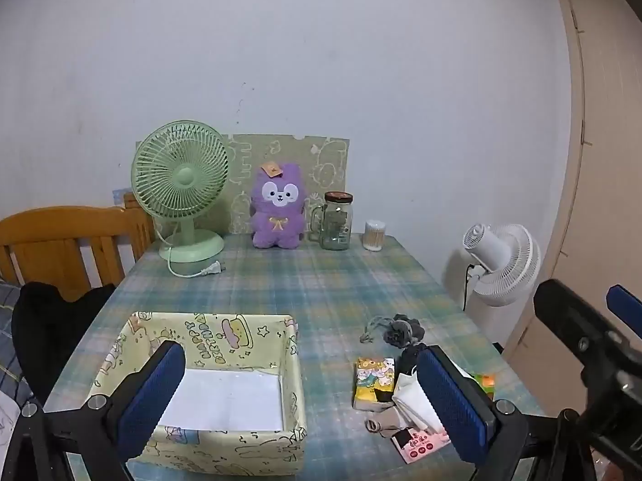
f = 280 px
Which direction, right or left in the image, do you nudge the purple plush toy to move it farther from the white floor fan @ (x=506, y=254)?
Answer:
Left
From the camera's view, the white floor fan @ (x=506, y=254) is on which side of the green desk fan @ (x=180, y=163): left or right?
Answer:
Right
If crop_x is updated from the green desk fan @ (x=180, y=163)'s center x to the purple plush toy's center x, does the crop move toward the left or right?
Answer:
Right
